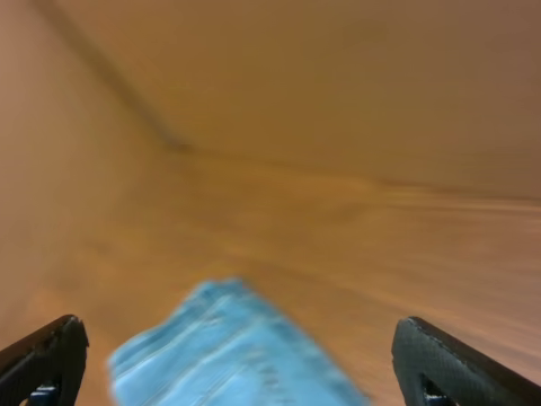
Operator: Verify: the spot at pixel column 5, row 95 has smaller depth from the camera than the spot at pixel column 54, row 367. Write 1 for yes and 0 for no.
Robot: 0
Operator: Assess if the spot at pixel column 145, row 340 is at a larger distance from the camera than the spot at pixel column 166, row 231. Write 1 for yes and 0 for no.
Robot: 0
Operator: Tell me which of the spot at pixel column 113, row 302 and the spot at pixel column 488, row 328 sits nearer to the lens.
Robot: The spot at pixel column 488, row 328.
